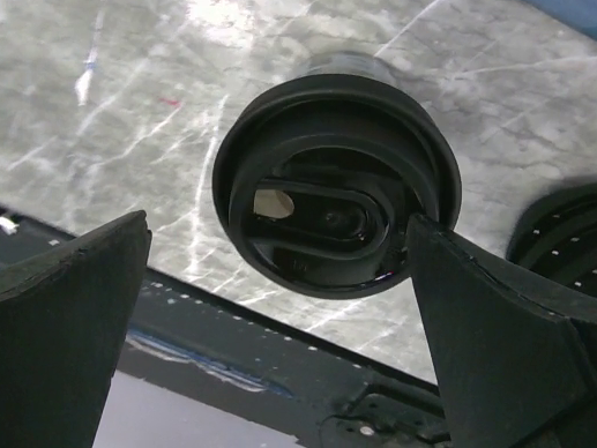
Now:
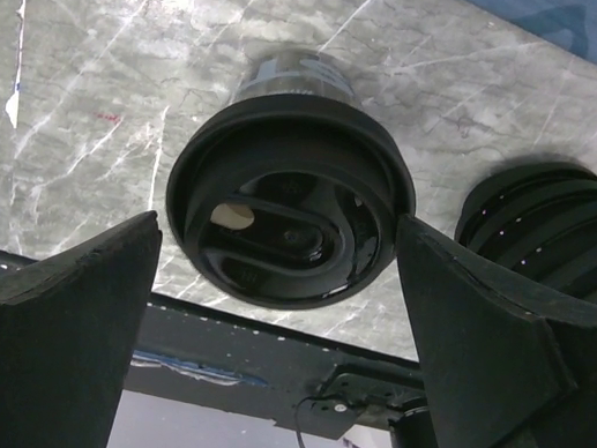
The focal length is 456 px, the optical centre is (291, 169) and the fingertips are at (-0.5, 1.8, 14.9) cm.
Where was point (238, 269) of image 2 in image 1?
[279, 255]
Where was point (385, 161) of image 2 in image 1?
[431, 148]
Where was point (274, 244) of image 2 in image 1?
[315, 228]
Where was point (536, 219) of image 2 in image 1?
[593, 240]
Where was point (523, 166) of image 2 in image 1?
[584, 186]
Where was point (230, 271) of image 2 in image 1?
[271, 254]
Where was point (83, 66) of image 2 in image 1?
[152, 49]
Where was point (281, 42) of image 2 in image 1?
[344, 38]
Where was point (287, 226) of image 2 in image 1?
[329, 209]
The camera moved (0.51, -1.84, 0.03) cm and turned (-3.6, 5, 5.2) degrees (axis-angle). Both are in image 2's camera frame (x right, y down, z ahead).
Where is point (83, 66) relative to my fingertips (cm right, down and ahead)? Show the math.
Same point in image 1: (152, 49)
Lens distortion: small
Without the rotation = (152, 49) rotated by (3.6, -5, -5.2) degrees = (92, 29)
Parallax in y = 29 − 66 = -37 px
Pixels from centre = 29 − 169 = -140 px
Depth = (focal length × move down − pixels from centre × move ahead) / parallax = (456 × (-1.84) − (-140) × 0.03) / (-37) = (-839.04 − (-4.2)) / (-37) = -834.84 / (-37) = 22.6 cm
Right of the camera = (x − centre x) × depth / focal length = (83 − 291) × 22.6 / 456 = -10.3 cm
Down from the camera = (y − centre y) × depth / focal length = (66 − 169) × 22.6 / 456 = -5.1 cm
Offset = (right, down, depth) − fingertips = (-10.3, -5.1, 22.6) − (-0.5, 1.8, 14.9) = (-9.8, -6.9, 7.7) cm
Would closing now pinch that exact spot? no
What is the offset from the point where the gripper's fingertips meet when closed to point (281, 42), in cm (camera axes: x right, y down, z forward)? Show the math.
Same point in image 1: (344, 38)
Lens distortion: small
Without the rotation = (344, 38) rotated by (3.6, -5, -5.2) degrees = (291, 5)
Parallax in y = 5 − 42 = -37 px
Pixels from centre = 5 − 169 = -164 px
Depth = (focal length × move down − pixels from centre × move ahead) / parallax = (456 × (-1.84) − (-164) × 0.03) / (-37) = (-839.04 − (-4.92)) / (-37) = -834.12 / (-37) = 22.5 cm
Right of the camera = (x − centre x) × depth / focal length = (281 − 291) × 22.5 / 456 = -0.5 cm
Down from the camera = (y − centre y) × depth / focal length = (42 − 169) × 22.5 / 456 = -6.3 cm
Offset = (right, down, depth) − fingertips = (-0.5, -6.3, 22.5) − (-0.5, 1.8, 14.9) = (0.0, -8.1, 7.6) cm
Would closing now pinch that exact spot? no
